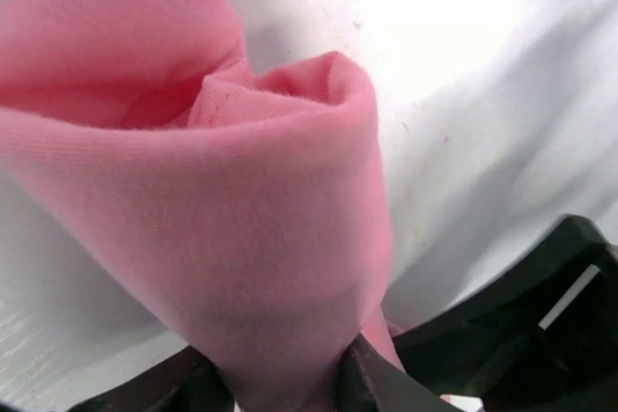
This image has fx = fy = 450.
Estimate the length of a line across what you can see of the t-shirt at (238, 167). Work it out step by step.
Real size ≈ 7.8 cm
Edge pixels: (125, 287), (345, 57)
Size in the image = √((345 - 125)² + (287 - 57)²) = 318 px
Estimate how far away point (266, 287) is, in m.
0.100
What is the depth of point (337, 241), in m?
0.104
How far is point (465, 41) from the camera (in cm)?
15.7
